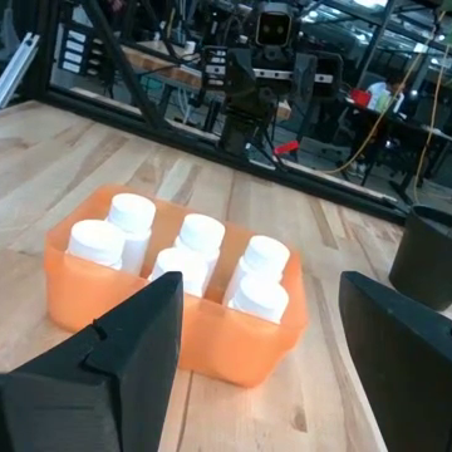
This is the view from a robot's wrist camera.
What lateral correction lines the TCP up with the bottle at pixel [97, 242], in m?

Something like 0.097 m to the left.

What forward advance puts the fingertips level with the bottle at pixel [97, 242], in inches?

Roughly 5.6 in ahead of the tips.

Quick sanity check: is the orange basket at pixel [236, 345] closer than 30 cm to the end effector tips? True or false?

true

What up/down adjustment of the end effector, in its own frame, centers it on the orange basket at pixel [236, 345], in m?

The gripper should go 0.114 m down.

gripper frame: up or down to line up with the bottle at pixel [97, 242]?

Shift down.

